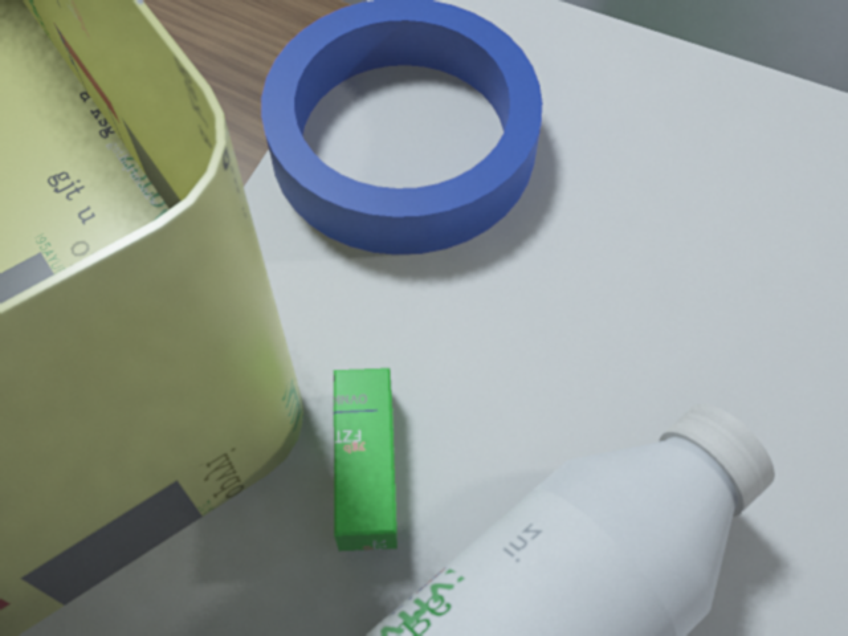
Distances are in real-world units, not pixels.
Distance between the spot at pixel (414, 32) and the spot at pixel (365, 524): 18.8 cm
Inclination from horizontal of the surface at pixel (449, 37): 90 deg
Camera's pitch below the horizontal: 62 deg
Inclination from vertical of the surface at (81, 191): 90 deg
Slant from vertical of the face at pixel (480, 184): 90 deg
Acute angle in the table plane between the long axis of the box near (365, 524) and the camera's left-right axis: 87 deg
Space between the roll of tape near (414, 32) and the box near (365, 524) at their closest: 5.2 cm
